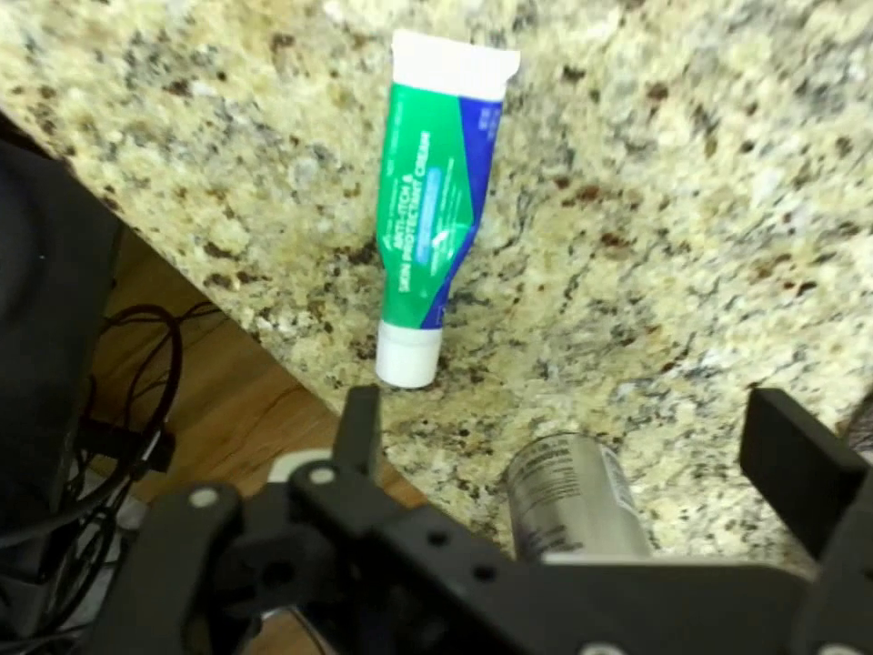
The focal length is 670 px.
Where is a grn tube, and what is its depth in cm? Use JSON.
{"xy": [452, 74], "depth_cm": 20.0}
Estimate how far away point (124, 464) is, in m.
0.532
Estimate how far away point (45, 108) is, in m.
0.212
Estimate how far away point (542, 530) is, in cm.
24.5
